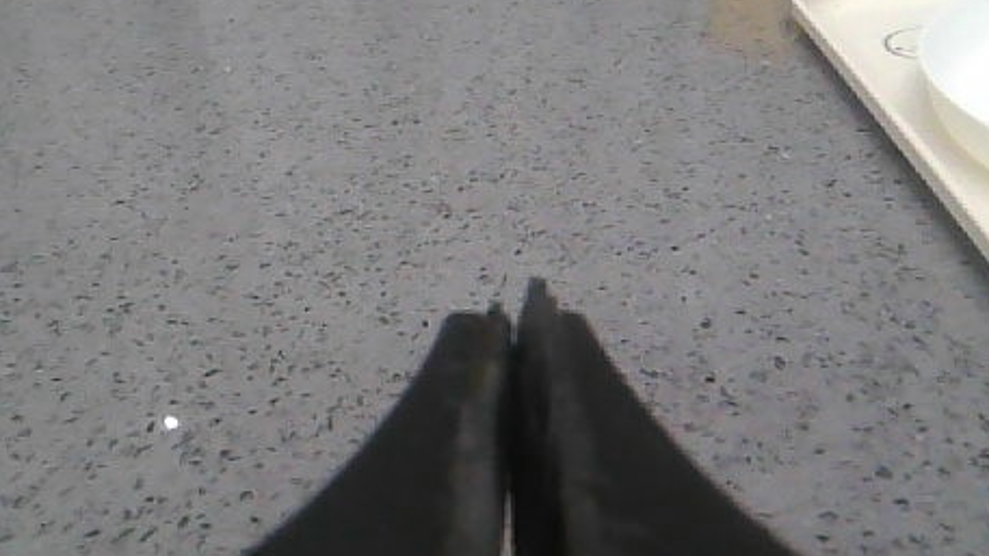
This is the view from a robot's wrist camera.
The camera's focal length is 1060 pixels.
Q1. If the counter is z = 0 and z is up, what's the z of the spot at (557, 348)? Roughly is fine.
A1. About 8 cm

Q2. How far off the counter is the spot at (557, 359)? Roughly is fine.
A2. About 8 cm

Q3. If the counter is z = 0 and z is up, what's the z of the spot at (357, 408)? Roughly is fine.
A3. About 0 cm

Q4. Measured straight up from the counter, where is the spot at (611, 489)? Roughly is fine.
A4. About 9 cm

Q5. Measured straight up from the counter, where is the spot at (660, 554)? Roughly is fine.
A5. About 9 cm

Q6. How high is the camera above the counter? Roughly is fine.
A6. About 15 cm

